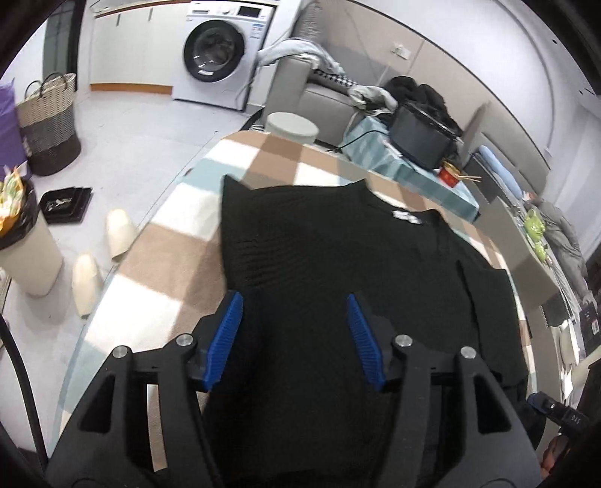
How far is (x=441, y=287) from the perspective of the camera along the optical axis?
0.265 meters

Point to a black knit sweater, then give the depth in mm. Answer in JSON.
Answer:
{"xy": [338, 244], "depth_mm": 254}

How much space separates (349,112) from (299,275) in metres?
1.588

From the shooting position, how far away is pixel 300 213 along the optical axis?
0.874 feet

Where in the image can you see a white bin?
(26, 259)

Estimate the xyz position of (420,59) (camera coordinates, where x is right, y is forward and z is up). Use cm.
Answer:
(151.7, 179.9, 205.7)

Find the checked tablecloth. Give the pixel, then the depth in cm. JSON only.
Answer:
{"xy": [177, 270], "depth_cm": 19.0}

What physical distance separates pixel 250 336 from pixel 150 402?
3.76 inches

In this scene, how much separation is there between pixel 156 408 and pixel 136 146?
1463 millimetres

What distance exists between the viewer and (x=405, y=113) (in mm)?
900

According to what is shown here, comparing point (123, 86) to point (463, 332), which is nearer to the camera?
point (463, 332)

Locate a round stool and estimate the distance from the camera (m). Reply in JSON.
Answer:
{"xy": [293, 126], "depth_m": 1.306}

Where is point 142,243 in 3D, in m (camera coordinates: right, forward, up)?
(-0.143, 0.193, -0.008)

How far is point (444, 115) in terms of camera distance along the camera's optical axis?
1266mm

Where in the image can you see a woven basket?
(53, 128)

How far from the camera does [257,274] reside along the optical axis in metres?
0.195

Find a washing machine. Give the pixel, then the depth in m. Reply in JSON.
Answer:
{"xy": [218, 56], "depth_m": 1.459}

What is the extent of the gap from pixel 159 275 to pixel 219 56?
2.054 m

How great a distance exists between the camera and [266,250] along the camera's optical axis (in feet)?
0.705

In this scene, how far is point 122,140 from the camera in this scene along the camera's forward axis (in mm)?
1118

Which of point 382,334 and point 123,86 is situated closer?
point 382,334

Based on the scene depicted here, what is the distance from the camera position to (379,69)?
6.382 feet

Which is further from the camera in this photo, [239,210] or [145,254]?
[239,210]
